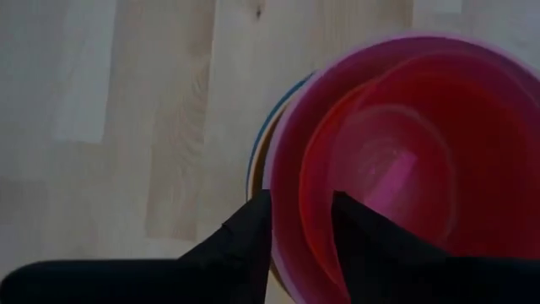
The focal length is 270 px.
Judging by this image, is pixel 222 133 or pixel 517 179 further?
pixel 222 133

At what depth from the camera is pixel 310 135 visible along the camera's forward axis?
123mm

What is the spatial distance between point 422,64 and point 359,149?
0.157 feet

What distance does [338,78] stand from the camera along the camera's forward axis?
12.1cm

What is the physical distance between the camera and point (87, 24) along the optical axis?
9.28 inches

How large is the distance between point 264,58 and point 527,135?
18.2cm

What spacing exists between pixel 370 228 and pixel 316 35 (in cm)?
20.7

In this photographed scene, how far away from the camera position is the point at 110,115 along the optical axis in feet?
0.769

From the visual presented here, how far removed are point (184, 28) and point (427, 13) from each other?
21.3cm

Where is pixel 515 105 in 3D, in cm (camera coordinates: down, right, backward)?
(-2.2, 11.5, -12.8)

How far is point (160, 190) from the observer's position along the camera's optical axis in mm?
233

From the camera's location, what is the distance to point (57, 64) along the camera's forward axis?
0.235m

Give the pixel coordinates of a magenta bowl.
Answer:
(288,227)

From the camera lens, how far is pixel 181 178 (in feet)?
0.766

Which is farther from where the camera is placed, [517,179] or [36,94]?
[36,94]

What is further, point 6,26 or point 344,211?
point 6,26

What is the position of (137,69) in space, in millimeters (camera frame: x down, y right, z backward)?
(-72, -116, -235)

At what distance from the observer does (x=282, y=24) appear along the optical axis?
23.7 centimetres
